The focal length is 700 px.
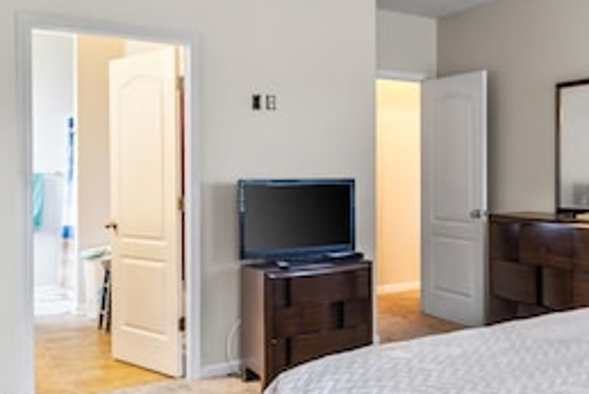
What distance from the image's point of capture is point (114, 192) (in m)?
5.02

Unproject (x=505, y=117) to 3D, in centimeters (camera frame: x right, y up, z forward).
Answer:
(160, 60, 511)

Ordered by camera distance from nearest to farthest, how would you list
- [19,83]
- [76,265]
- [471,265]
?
[19,83]
[471,265]
[76,265]

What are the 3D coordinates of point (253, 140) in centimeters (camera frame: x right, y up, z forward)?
(-23, 36, 456)

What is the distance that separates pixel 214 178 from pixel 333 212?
741 millimetres

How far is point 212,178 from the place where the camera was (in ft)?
14.6

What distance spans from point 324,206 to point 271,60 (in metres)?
1.00

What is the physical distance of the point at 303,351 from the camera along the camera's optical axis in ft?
13.7

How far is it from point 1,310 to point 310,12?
2468mm

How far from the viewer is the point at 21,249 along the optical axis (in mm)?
4012

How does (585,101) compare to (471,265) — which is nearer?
(585,101)

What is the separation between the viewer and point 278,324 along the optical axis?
13.4ft

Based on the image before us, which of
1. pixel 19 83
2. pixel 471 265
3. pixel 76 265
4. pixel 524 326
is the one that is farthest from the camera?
pixel 76 265

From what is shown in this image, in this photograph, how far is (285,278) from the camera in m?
4.11

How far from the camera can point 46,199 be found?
7860 millimetres

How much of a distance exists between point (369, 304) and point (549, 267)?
1.16 metres

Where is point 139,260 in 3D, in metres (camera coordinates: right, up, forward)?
(-0.93, -0.40, 4.79)

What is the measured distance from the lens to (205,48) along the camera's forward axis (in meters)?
4.41

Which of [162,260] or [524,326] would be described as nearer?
[524,326]

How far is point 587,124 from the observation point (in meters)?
4.29

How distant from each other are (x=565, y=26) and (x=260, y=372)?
2946mm

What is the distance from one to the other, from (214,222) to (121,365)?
1.15 metres

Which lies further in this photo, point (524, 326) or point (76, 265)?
point (76, 265)
